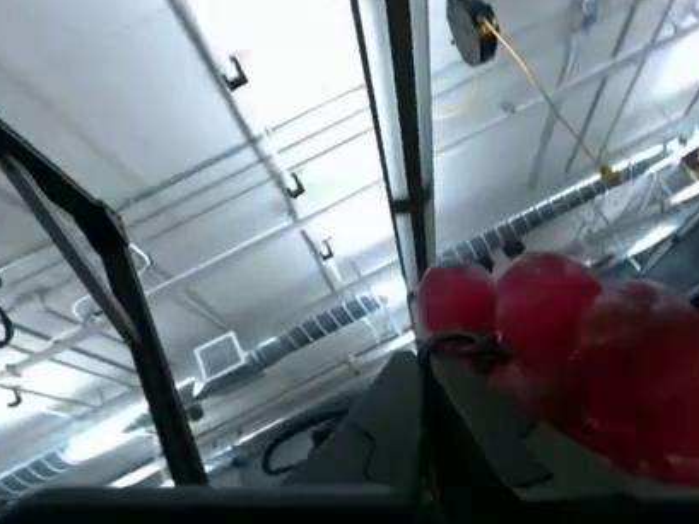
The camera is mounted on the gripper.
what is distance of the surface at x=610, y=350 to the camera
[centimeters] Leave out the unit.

10.4

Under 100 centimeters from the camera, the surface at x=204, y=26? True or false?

false

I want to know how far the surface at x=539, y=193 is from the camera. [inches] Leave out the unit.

183.2

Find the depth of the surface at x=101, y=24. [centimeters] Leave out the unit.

203.3

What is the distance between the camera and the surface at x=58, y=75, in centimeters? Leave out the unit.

213.3

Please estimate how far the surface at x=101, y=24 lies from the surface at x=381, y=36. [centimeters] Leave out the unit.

115.3

